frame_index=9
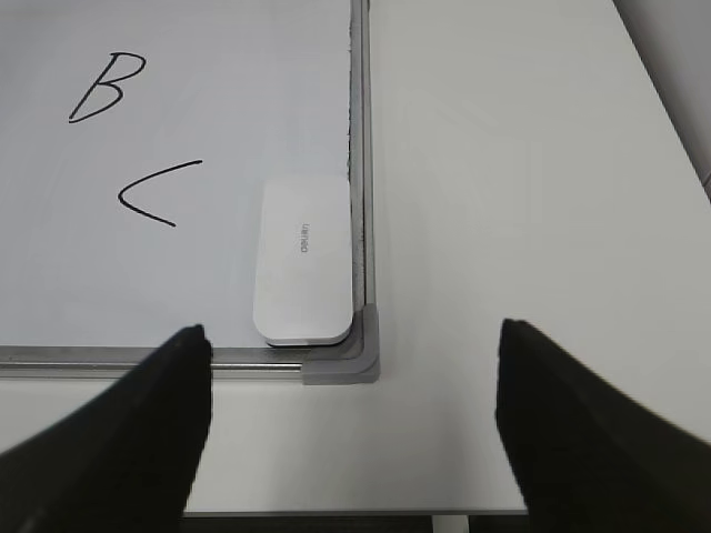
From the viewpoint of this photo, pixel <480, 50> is 52.8 cm away.
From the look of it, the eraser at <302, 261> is 35.5 cm from the camera.
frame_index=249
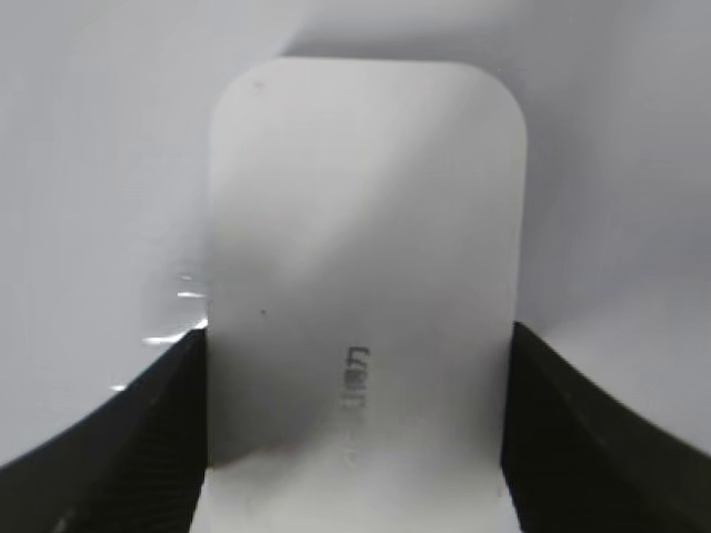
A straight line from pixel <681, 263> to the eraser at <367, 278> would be 8.4 cm long.
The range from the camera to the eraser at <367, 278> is 10.4 cm.
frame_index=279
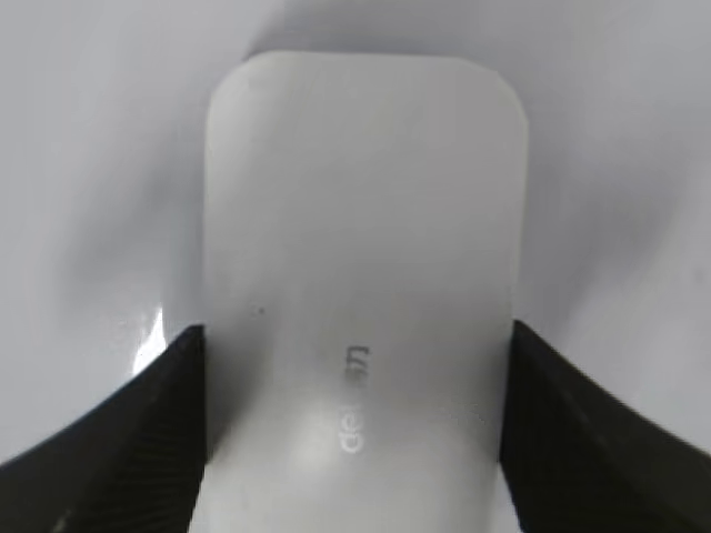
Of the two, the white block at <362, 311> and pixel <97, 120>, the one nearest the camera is the white block at <362, 311>.
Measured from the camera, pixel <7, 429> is 14.0 cm away.
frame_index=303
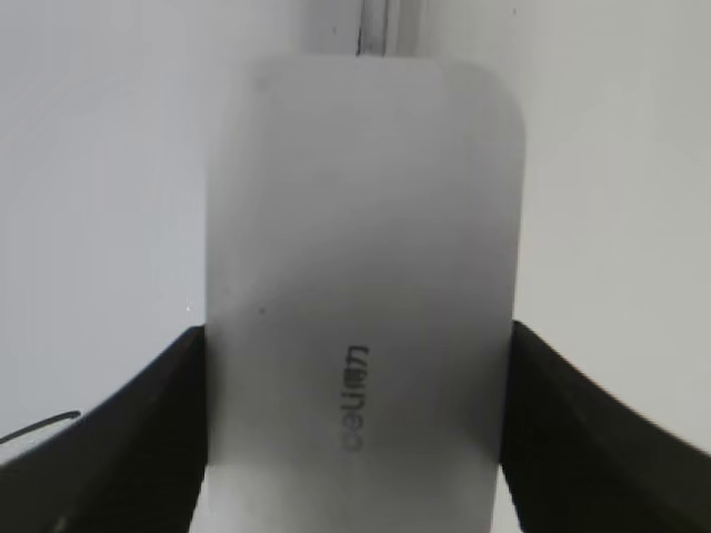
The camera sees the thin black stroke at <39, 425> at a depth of 26.1 cm.
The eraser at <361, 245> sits 11.0 cm from the camera.
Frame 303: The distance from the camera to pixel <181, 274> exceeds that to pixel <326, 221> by 14.8 cm.
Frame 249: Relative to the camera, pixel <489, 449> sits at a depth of 10.8 cm.
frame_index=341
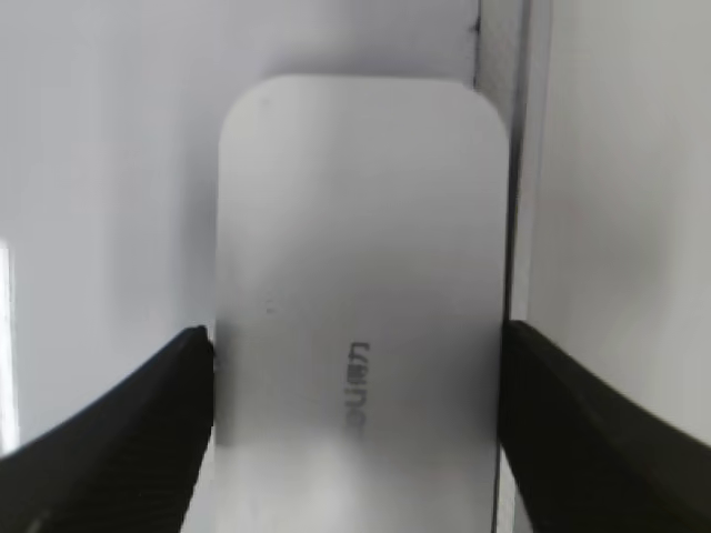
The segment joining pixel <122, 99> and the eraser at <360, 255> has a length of 8.7 cm.
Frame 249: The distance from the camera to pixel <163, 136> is 14.0 cm.
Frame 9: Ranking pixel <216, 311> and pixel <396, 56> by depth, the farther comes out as pixel <396, 56>.
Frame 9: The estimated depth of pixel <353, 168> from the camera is 43.4 cm.
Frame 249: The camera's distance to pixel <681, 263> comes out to 13.6 cm.
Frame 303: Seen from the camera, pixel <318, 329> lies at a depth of 11.0 cm.
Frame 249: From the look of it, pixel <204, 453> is 10.7 cm from the camera.
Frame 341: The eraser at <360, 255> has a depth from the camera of 10.8 cm.
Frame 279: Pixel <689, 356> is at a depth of 15.7 cm.
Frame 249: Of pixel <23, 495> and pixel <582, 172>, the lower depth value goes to pixel <23, 495>.
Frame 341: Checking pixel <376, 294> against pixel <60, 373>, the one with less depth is pixel <376, 294>.
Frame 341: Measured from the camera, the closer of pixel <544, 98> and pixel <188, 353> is pixel <188, 353>.
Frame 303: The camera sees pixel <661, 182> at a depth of 26.9 cm.
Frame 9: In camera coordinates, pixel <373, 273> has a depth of 38.2 cm.
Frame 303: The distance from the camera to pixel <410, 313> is 11.1 cm.
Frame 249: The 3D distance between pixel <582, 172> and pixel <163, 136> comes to 10.5 cm.
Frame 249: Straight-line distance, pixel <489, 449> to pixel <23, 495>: 8.0 cm.
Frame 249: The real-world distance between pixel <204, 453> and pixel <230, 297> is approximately 3.1 cm.
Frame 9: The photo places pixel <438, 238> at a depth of 40.3 cm.
